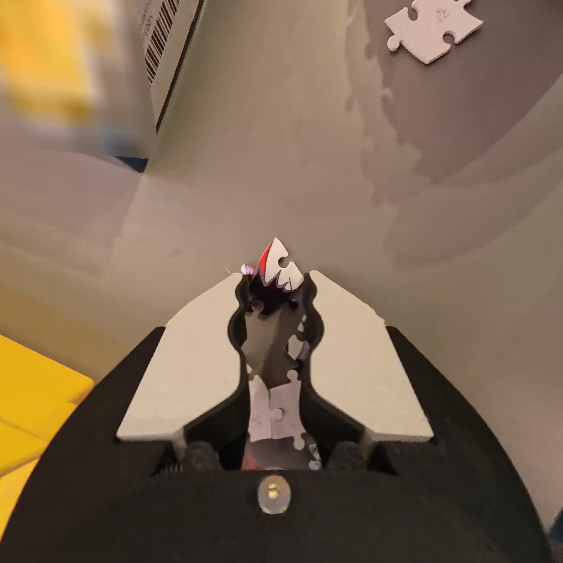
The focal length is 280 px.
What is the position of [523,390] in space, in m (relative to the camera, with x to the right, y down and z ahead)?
(0.133, 0.060, 0.153)

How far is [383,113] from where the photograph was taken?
14.2cm

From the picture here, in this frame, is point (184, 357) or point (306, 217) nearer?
point (184, 357)

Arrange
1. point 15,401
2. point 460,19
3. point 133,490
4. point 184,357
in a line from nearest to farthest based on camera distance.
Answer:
point 133,490 → point 184,357 → point 15,401 → point 460,19

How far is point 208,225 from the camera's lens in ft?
0.472

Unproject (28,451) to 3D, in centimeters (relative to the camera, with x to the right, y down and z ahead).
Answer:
(-8.3, 5.6, 8.7)

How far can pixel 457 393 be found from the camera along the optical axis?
2.74 inches

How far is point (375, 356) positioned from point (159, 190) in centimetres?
12.6

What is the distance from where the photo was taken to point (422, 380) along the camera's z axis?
0.240 ft

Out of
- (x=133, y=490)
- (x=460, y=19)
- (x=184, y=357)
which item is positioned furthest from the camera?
(x=460, y=19)

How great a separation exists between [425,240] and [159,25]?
0.481ft

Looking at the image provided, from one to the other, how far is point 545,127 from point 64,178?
23.6 centimetres

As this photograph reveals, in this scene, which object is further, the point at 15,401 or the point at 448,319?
the point at 448,319

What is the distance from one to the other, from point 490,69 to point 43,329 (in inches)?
10.10

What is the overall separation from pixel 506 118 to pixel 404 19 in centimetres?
6.7

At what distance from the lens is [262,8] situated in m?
0.138

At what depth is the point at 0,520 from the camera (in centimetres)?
9.7

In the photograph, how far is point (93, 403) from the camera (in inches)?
2.60

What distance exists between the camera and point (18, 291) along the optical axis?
0.143 meters

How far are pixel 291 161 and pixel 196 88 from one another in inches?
2.20

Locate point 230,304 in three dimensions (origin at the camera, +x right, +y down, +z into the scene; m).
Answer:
(-0.019, 0.009, 0.103)

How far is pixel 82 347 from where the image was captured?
0.146 meters

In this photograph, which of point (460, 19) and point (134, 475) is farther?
point (460, 19)
